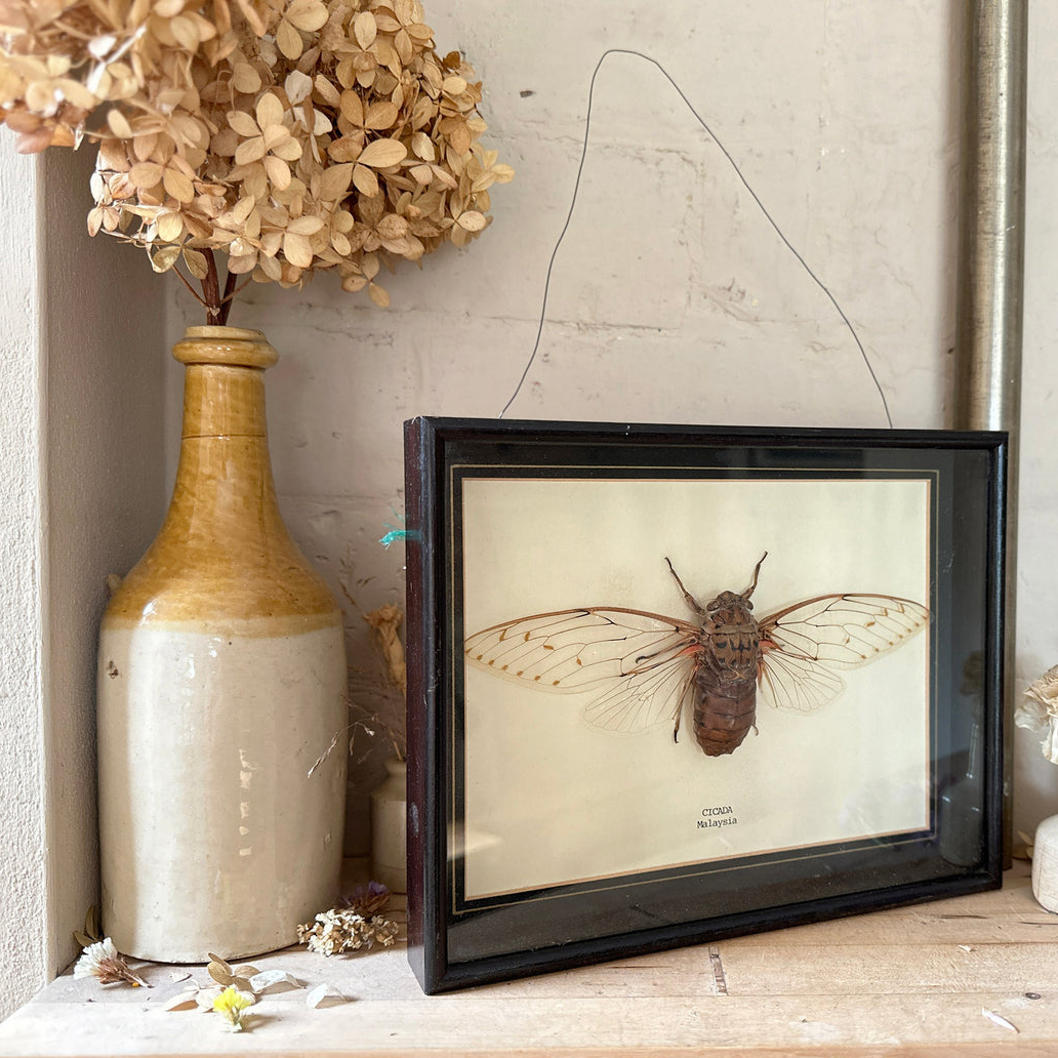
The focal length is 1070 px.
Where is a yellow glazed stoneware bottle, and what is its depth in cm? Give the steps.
Location: (221, 697)
Edge pixels: (204, 959), (231, 328)
Size in the image = sqrt((231 - 204)**2 + (959 - 328)**2) = 632 px
Real size ~ 23.4 cm
Distance from the camera = focal length * real size / size in the image = 1070 * 23.4 / 632 = 39.6 cm
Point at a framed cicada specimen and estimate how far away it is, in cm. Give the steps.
Location: (694, 682)
Edge pixels: (410, 775), (1002, 588)
Size in the image = sqrt((1002 - 410)**2 + (775 - 588)**2) = 621 px
Real size ~ 24.6 cm
Distance from the camera = focal length * real size / size in the image = 1070 * 24.6 / 621 = 42.4 cm
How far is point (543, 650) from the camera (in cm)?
40.2
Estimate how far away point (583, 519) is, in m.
0.409
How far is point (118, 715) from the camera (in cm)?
39.3
